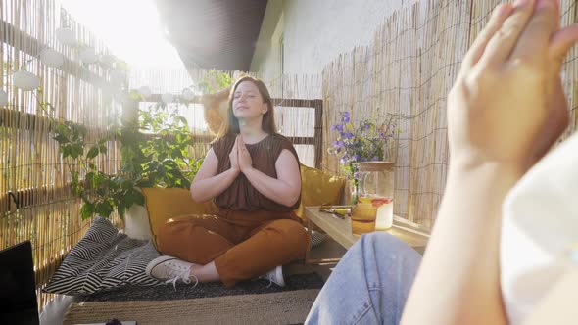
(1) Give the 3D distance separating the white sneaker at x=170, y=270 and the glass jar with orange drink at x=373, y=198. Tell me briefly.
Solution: Best guess: 0.91 m.
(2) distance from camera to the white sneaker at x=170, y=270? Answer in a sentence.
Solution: I'd say 1.86 m.
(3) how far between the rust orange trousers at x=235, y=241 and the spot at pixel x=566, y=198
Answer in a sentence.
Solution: It comes to 1.64 m.
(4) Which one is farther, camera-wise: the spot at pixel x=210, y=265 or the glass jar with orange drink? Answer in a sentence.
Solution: The spot at pixel x=210, y=265 sits farther back.
